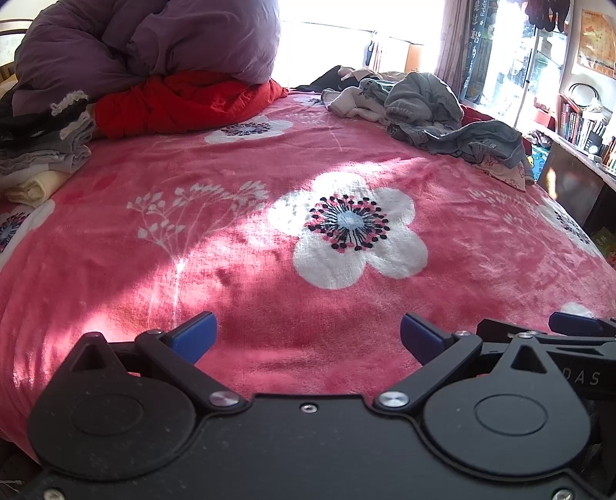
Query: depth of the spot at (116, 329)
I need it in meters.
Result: The spot at (116, 329) sits about 0.220 m away.
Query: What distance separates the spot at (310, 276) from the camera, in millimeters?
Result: Looks like 305 mm.
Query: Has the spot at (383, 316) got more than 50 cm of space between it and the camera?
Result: no
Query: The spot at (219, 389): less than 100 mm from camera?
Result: yes
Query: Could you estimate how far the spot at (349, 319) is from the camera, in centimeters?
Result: The spot at (349, 319) sits about 27.0 cm away.
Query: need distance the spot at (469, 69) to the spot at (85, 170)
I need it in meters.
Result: The distance is about 2.519 m.
